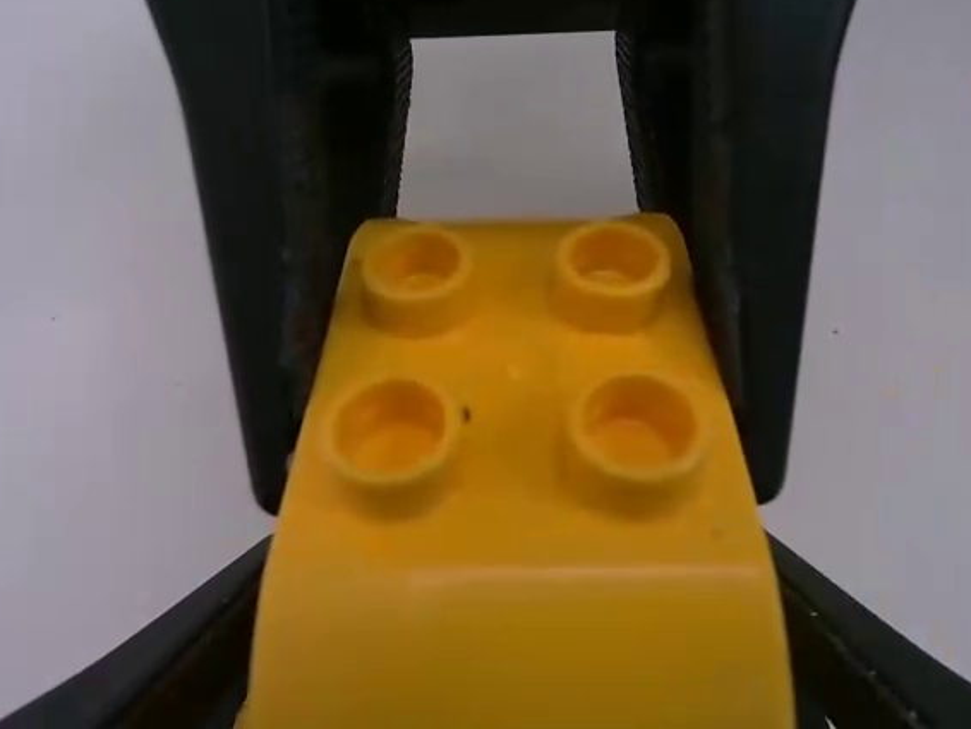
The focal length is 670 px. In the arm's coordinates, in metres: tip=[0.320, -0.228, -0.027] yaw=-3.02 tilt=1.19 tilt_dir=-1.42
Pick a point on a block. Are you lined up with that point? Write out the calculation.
Block: pixel (503, 352)
Going straight down, the gripper lands at: (512, 566)
Gap right in the picture ≈ 0.003 m
Gap up in the picture ≈ 0.004 m
Picture right, in the arm's axes = (cos(yaw), sin(yaw)) = (cos(-3.02), sin(-3.02)) = (-0.993, -0.121)
Picture up, in the arm's axes = (-sin(yaw), cos(yaw)) = (0.121, -0.993)
Move = gap right · picture right + gap up · picture up = 0.003 · (-0.993, -0.121) + 0.004 · (0.121, -0.993) = (-0.002, -0.004) m
Goal = tip + move = (0.320, -0.228) + (-0.002, -0.004) = (0.318, -0.232) m
Distance to move = √((-0.002)² + (-0.004)²) = 0.004 m
Lined up (within 0.02 m)? 0.004 < 0.02, so yes
